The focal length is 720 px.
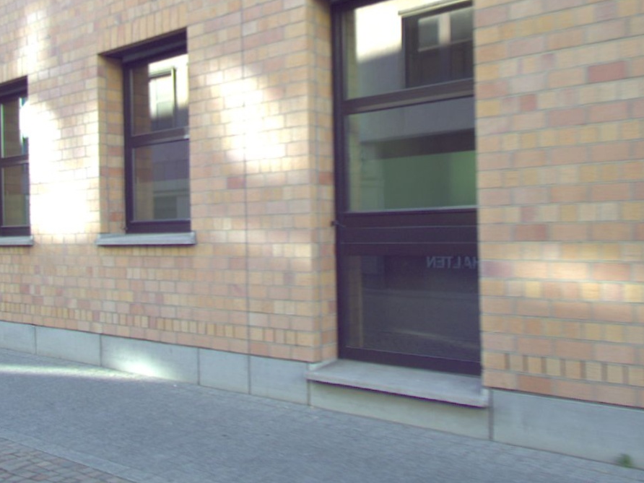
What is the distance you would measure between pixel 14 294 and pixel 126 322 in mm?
2360

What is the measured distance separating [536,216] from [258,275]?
99.2 inches

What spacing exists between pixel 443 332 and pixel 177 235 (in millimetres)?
2902

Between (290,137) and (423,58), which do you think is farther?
(423,58)

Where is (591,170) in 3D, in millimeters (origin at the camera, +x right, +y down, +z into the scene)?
(1704, -444, 4818)

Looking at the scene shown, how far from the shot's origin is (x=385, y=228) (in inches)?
241

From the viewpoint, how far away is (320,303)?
6.24 m

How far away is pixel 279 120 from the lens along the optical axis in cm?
627

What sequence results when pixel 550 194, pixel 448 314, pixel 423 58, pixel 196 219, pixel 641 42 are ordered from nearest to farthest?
pixel 641 42 < pixel 550 194 < pixel 448 314 < pixel 196 219 < pixel 423 58

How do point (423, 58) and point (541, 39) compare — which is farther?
point (423, 58)

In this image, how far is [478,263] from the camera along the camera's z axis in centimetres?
597

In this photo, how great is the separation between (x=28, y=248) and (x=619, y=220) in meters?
6.84

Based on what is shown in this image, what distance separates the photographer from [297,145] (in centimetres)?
616

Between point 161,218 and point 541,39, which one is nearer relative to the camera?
point 541,39

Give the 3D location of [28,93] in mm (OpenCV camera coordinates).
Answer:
(-3697, -1815, 8691)

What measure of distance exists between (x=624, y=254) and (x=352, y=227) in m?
2.28

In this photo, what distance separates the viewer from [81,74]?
317 inches

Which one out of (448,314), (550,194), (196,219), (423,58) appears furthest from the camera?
(423,58)

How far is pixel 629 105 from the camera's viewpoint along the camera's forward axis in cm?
465

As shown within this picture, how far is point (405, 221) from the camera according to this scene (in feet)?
19.7

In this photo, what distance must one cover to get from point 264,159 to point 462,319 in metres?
2.15

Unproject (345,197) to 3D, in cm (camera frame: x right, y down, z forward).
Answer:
(19, -38, 637)

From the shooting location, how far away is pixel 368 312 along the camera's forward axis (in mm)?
6653
